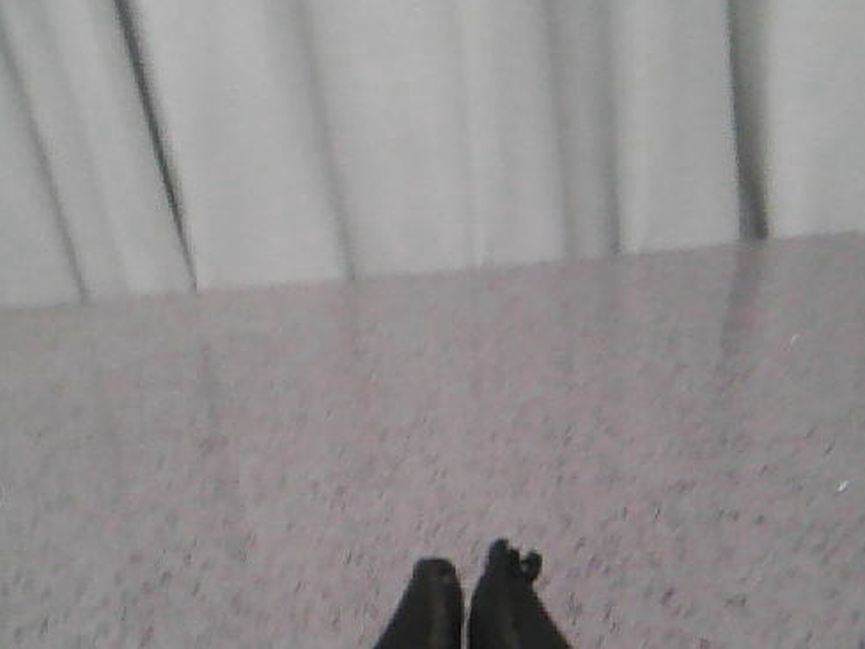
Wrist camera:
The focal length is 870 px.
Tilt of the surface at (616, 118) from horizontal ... 87°
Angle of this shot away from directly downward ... 70°
